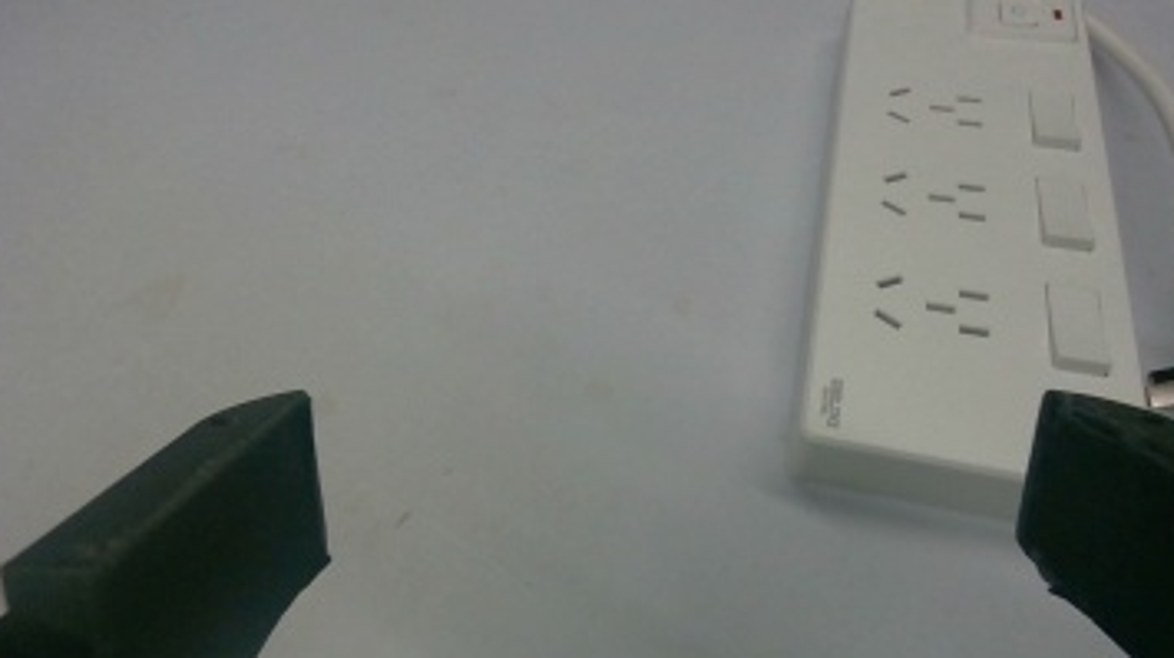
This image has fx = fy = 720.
Pushing the white power strip leftward: does that bring it nearer the image centre?
yes
Which way, left or right, should the robot turn its wrist to bring the switch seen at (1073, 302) to the middle of the picture?
right
Which way should the switch slide to reach the farther side edge of the photo, left or right?
left
Hit the white power strip sideways toward the nearest side edge of the frame. Which way is that, left or right?
right
